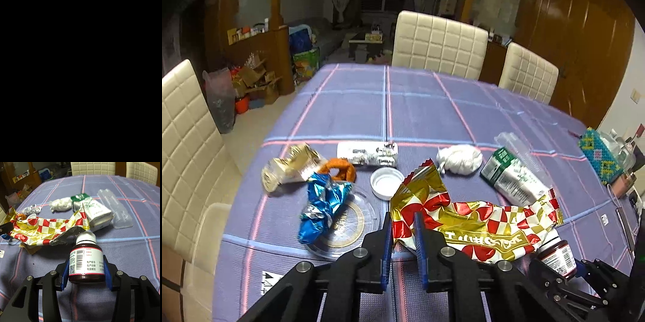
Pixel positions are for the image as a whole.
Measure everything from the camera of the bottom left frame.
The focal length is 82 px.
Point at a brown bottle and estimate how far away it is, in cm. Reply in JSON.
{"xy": [86, 263], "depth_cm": 8.2}
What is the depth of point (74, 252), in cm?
9.3
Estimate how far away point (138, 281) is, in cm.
6.2
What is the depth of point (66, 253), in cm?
14.7
